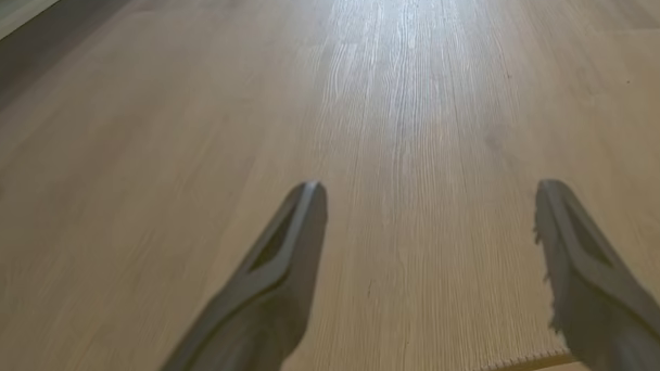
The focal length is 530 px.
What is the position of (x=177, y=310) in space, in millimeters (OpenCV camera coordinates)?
(-193, 161, 767)

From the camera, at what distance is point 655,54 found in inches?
40.99

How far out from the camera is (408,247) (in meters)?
0.759

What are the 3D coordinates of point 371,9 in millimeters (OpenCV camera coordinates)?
(109, -486, 1448)

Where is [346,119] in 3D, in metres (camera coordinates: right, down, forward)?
(0.031, -0.126, 1.038)

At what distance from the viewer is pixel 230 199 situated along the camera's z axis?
3.016 ft

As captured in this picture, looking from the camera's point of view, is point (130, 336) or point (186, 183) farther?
point (186, 183)

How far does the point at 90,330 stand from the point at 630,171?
80.0 cm

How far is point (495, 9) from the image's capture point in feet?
4.395

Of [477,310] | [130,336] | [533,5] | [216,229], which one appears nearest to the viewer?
[477,310]

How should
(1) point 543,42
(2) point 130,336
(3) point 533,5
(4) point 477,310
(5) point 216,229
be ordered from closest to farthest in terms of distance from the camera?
(4) point 477,310 < (2) point 130,336 < (5) point 216,229 < (1) point 543,42 < (3) point 533,5

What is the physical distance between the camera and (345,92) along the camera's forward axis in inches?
44.04

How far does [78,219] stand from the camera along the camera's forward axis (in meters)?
0.952

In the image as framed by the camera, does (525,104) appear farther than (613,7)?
No

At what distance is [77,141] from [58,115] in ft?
0.433

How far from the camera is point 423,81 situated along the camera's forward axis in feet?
3.625

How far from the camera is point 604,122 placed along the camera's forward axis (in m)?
0.894

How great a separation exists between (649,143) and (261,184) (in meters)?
0.666

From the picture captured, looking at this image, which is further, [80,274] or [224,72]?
[224,72]

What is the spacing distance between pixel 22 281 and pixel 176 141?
0.339 meters

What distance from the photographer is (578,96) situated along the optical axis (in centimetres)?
97.3

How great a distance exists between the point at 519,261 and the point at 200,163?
588 mm

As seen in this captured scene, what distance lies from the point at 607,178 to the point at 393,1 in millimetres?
890
